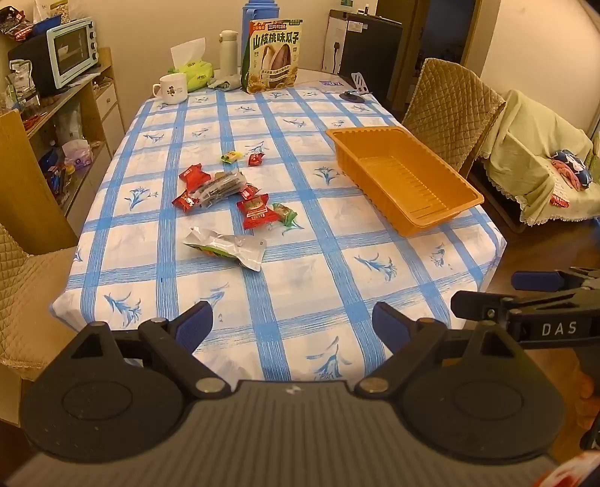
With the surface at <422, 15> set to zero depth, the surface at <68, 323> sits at -166.3 centimeters.
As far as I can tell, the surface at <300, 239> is 40.8 centimeters from the camera.
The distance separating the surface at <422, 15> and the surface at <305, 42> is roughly 188.5 centimeters.
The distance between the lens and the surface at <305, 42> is 128.3 centimeters.
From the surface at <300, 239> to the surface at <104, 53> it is 155.6 centimeters.
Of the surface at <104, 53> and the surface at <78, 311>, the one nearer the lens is the surface at <78, 311>.
